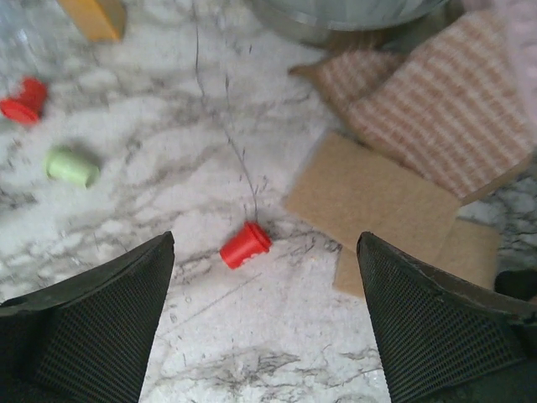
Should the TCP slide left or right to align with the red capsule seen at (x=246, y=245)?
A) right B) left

B

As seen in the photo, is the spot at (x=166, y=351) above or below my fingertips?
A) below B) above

A

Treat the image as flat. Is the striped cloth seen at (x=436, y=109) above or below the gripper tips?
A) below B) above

B

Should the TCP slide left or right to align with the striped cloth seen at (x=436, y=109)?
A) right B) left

A

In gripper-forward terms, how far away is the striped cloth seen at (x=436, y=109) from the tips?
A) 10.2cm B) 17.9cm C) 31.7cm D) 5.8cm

B

